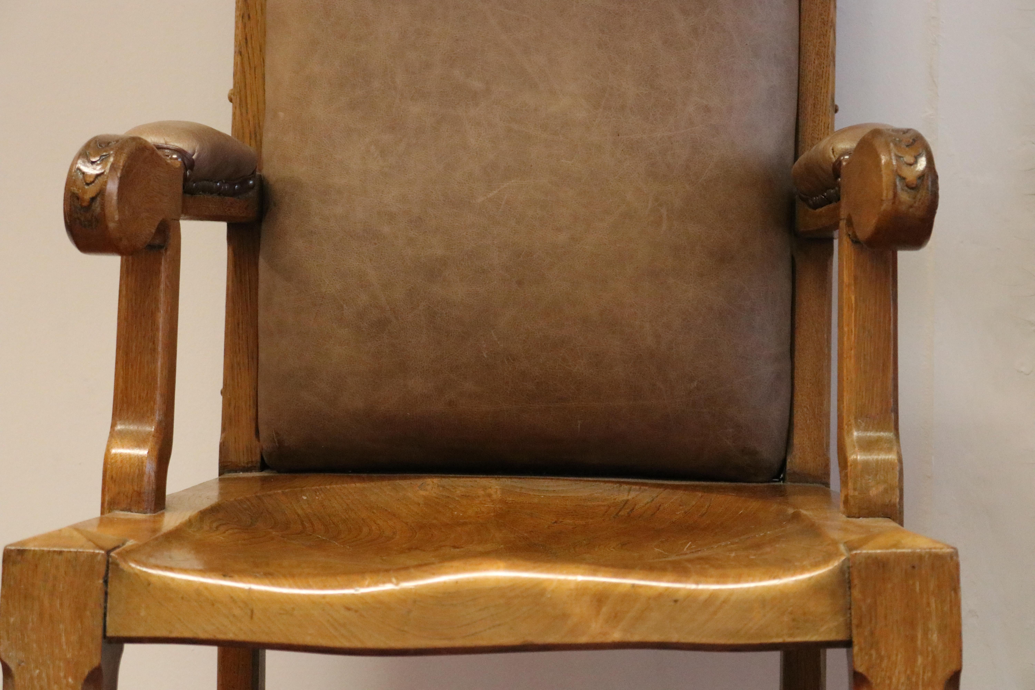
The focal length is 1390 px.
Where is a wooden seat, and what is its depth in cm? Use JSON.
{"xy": [483, 567], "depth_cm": 82.2}
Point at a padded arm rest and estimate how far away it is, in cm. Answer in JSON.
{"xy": [155, 185], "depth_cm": 96.4}
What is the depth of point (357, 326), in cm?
120.2
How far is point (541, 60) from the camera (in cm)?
121.0
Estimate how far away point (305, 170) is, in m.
1.212
